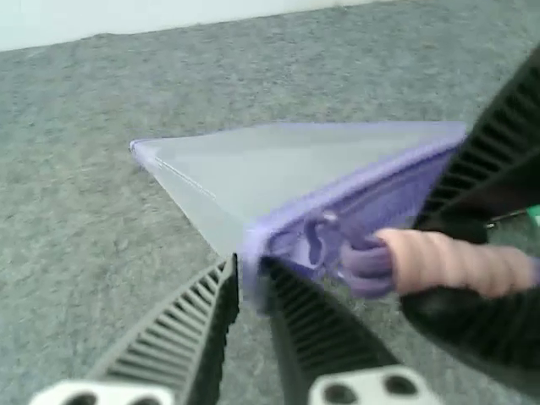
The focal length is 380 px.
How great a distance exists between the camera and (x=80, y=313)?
255mm

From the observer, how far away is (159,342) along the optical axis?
90 millimetres

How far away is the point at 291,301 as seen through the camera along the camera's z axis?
0.107 meters

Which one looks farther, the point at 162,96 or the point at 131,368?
the point at 162,96

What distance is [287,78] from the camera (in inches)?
15.20

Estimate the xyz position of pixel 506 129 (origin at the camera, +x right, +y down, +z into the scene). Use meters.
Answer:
(0.060, -0.019, 0.098)

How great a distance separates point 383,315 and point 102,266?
0.649 ft

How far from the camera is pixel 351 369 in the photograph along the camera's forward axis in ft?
0.257

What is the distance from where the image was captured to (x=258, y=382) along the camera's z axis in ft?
0.754

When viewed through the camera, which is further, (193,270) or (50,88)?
(50,88)

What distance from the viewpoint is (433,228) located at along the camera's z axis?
0.118 meters

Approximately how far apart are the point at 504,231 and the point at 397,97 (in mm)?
157

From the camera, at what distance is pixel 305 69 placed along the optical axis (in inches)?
15.48

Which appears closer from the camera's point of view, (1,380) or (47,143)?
(1,380)

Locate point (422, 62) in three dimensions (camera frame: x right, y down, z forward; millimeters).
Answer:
(157, -144, 395)

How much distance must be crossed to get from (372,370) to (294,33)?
416 millimetres

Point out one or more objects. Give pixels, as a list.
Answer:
- pouch (278,168)

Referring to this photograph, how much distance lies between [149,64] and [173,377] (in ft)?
1.264
